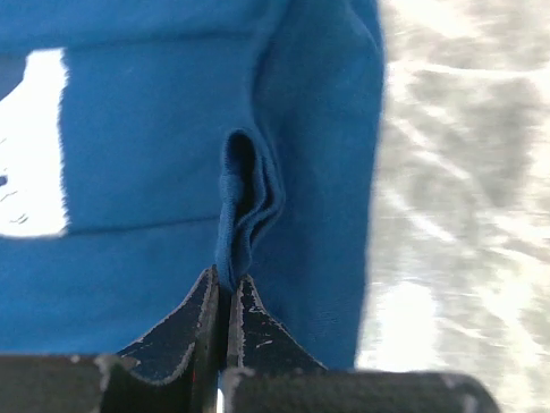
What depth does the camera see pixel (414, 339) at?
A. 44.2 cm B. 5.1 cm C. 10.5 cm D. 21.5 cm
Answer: D. 21.5 cm
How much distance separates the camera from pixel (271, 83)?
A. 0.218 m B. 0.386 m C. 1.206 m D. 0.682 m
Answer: A. 0.218 m
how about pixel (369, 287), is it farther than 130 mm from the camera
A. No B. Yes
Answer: B. Yes
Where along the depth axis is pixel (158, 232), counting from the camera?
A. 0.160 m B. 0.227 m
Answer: B. 0.227 m
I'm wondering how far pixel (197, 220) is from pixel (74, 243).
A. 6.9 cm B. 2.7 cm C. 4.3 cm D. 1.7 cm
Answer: A. 6.9 cm
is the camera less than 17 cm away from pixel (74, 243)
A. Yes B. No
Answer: B. No
